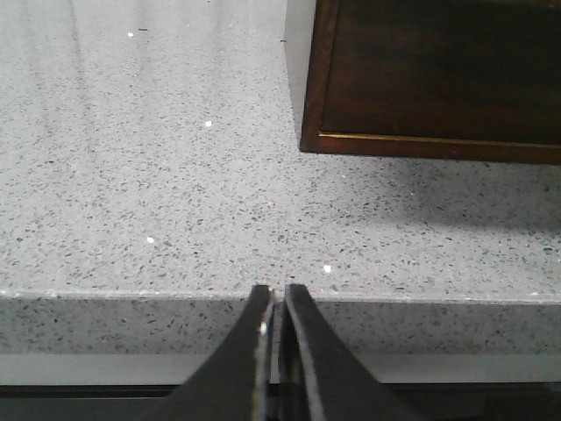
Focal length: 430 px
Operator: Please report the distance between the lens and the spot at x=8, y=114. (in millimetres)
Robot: Approx. 309 millimetres
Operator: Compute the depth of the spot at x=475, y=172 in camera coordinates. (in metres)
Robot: Approx. 0.283 metres
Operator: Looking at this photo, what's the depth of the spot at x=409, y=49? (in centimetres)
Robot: Approx. 24.9 centimetres
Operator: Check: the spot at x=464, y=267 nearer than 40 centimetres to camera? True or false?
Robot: True
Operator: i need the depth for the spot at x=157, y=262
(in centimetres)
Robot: Approx. 20.0 centimetres
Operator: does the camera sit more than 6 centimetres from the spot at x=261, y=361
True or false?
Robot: True
